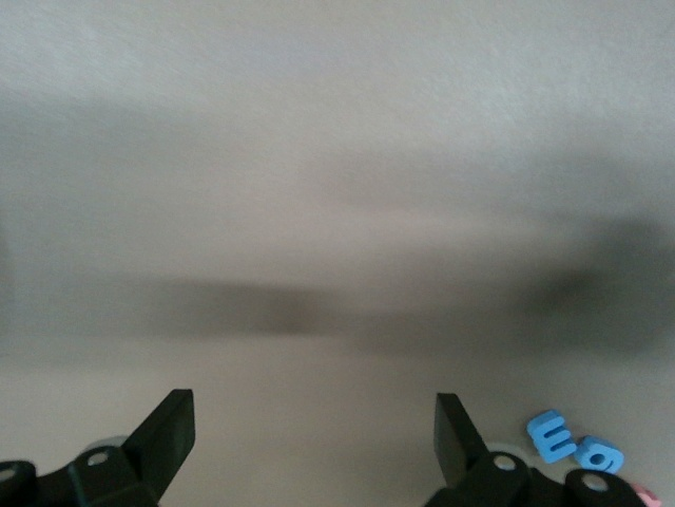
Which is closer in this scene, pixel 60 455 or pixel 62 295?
pixel 62 295

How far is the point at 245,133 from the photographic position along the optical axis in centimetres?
20.3

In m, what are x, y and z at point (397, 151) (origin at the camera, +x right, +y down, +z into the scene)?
(0.029, -0.055, 0.212)

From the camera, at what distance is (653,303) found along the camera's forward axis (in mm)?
257

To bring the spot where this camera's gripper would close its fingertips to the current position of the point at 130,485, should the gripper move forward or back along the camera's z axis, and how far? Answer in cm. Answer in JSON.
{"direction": "back", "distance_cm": 7.3}

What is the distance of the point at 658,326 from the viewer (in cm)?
26.3

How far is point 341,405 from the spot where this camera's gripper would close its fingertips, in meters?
0.102

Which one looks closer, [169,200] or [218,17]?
[218,17]

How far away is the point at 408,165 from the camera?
215mm

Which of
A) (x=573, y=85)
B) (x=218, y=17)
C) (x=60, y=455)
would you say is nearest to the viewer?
(x=218, y=17)

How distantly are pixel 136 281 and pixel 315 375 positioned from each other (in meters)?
0.117

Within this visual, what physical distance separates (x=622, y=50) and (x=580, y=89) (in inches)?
1.03

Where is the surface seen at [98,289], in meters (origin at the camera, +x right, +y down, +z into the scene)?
(-0.133, 0.017, 0.223)

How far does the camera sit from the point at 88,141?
0.198 m

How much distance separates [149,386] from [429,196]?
19.8 centimetres

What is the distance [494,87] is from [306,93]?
0.095 metres

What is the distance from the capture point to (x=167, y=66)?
19.0cm

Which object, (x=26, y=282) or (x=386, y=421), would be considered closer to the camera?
(x=26, y=282)

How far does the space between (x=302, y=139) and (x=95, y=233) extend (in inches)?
4.68

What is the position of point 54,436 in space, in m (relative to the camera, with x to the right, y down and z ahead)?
(-0.177, 0.110, 0.251)

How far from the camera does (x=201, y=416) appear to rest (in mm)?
255

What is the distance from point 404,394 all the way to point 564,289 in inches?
4.67

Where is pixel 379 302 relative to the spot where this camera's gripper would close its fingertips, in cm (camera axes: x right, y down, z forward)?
(3.3, -3.6, 7.5)

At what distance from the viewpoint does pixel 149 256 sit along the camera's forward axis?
8.62 inches

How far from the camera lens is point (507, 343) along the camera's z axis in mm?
257

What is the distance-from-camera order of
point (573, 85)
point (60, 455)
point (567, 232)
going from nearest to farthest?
point (573, 85)
point (567, 232)
point (60, 455)

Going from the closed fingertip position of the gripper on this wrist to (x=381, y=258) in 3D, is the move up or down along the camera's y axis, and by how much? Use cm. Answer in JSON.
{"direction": "up", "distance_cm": 6.2}
